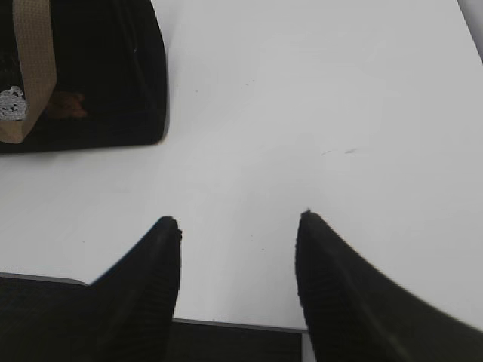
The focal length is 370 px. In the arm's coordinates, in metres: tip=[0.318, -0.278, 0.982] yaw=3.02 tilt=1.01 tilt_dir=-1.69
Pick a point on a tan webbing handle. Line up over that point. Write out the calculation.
Tan webbing handle: pixel (32, 23)
Where the gripper would land: (240, 347)
Error right in the image ≈ -0.147 m
Error up in the image ≈ 0.195 m
Image right, in the arm's axes = (cos(yaw), sin(yaw)) = (cos(3.02), sin(3.02)) = (-0.993, 0.121)
Image up, in the arm's axes = (-sin(yaw), cos(yaw)) = (-0.121, -0.993)
Move = error right × image right + error up × image up = -0.147 × (-0.993, 0.121) + 0.195 × (-0.121, -0.993) = (0.122, -0.211) m
Target = tip + move = (0.318, -0.278) + (0.122, -0.211) = (0.440, -0.489) m
Distance to move = √(0.122² + (-0.211)²) = 0.244 m
Lined up to begin with (within 0.02 m)? 0.244 ≥ 0.02, so no
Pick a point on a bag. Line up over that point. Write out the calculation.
Bag: pixel (108, 98)
Where the gripper would land: (240, 347)
Error right in the image ≈ -0.118 m
Error up in the image ≈ 0.199 m
Image right, in the arm's axes = (cos(yaw), sin(yaw)) = (cos(3.02), sin(3.02)) = (-0.993, 0.121)
Image up, in the arm's axes = (-sin(yaw), cos(yaw)) = (-0.121, -0.993)
Move = error right × image right + error up × image up = -0.118 × (-0.993, 0.121) + 0.199 × (-0.121, -0.993) = (0.093, -0.212) m
Target = tip + move = (0.318, -0.278) + (0.093, -0.212) = (0.411, -0.490) m
Distance to move = √(0.093² + (-0.212)²) = 0.232 m
Lined up to begin with (within 0.02 m)? 0.232 ≥ 0.02, so no
